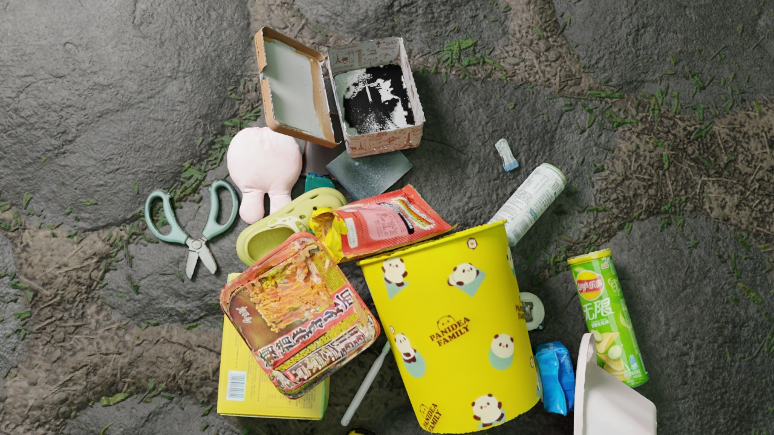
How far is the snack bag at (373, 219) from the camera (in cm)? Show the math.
Opposite edges: (319, 240), (433, 209)
Actual size: about 18.2 cm
Size in the image = sqrt((433 - 319)^2 + (240 - 209)^2) = 118 px
Focal length: about 550 px
Depth = focal length * actual size / size in the image = 550 * 18.2 / 118 = 84.8 cm
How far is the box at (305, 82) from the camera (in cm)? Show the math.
Opposite edges: (261, 92), (417, 92)
Actual size: about 24.8 cm
Size in the image = 417 - 261 = 156 px
Depth = focal length * actual size / size in the image = 550 * 24.8 / 156 = 87.4 cm
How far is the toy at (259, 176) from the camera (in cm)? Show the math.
Opposite edges: (252, 127), (252, 224)
Actual size: about 15.8 cm
Size in the image = 224 - 127 = 97 px
Depth = focal length * actual size / size in the image = 550 * 15.8 / 97 = 89.6 cm
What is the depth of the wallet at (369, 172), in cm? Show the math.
Opposite edges: (326, 167), (412, 167)
Actual size: about 14.4 cm
Size in the image = 412 - 326 = 86 px
Depth = focal length * actual size / size in the image = 550 * 14.4 / 86 = 92.1 cm
